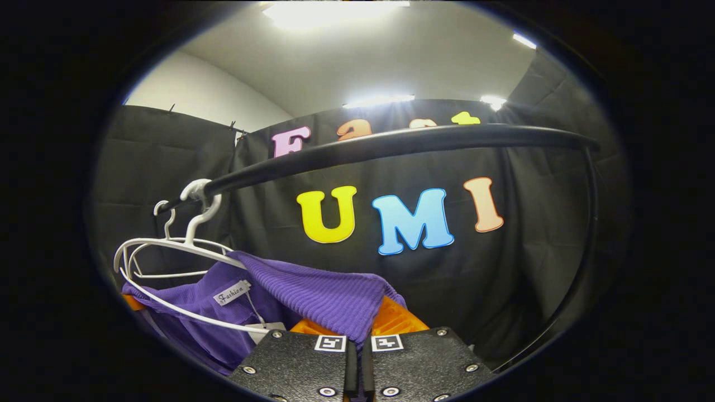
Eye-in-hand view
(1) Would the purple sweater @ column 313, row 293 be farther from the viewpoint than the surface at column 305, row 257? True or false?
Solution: false
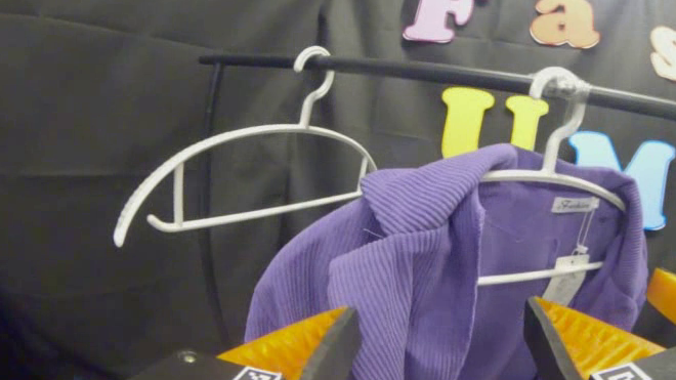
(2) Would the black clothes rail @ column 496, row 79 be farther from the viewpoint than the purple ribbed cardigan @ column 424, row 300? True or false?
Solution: true
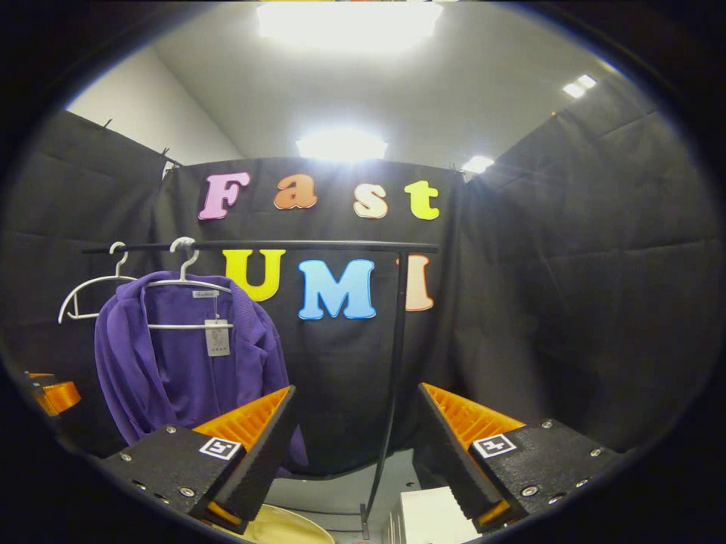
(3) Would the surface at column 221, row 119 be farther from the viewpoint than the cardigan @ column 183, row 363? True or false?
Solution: true
